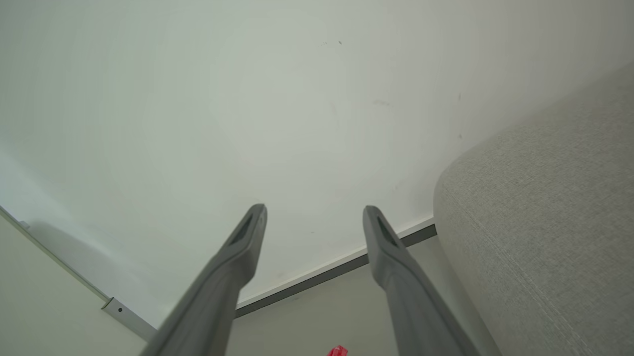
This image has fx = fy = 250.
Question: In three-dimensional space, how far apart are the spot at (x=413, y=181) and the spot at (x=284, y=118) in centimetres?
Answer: about 38.7 cm

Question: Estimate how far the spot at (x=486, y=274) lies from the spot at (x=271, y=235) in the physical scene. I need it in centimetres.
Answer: about 62.1 cm

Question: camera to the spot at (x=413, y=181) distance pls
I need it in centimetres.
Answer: about 67.9 cm

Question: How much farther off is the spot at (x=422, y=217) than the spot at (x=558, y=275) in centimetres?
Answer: about 53.2 cm

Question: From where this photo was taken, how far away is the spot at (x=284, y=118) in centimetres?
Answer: about 63.1 cm

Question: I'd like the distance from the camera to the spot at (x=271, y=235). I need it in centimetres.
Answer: about 77.7 cm

